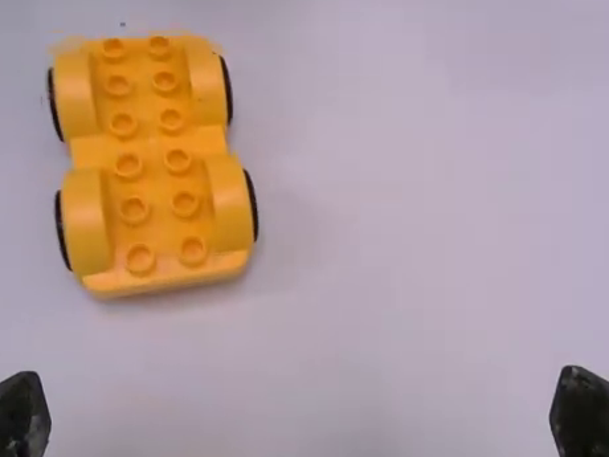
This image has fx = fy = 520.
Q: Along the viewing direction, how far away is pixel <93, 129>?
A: It's roughly 6.6 in from the lens.
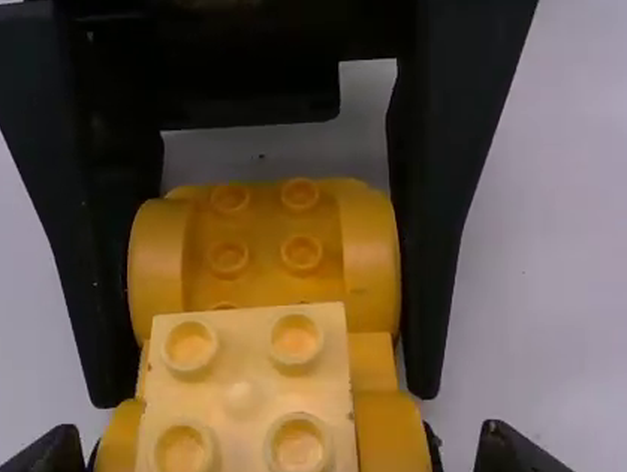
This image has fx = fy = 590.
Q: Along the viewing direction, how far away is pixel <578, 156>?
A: It's roughly 6.7 in from the lens.
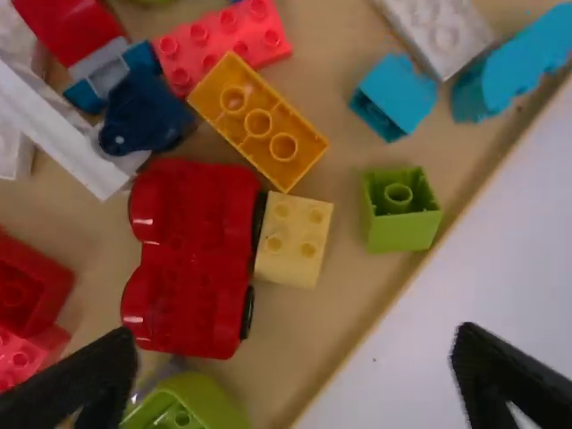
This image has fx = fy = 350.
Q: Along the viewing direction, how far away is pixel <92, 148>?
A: It's roughly 6.0 in from the lens.
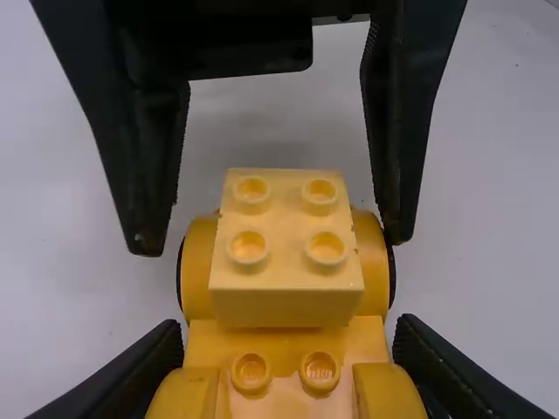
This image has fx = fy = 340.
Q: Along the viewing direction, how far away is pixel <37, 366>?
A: It's roughly 4.1 in from the lens.
